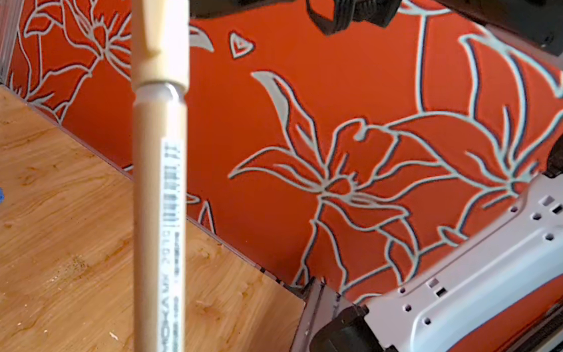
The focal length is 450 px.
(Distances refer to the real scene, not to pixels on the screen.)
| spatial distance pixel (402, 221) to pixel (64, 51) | 651 mm |
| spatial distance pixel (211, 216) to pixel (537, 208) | 510 mm |
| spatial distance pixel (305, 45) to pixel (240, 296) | 359 mm |
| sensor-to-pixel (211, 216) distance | 819 mm |
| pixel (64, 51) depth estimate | 796 mm |
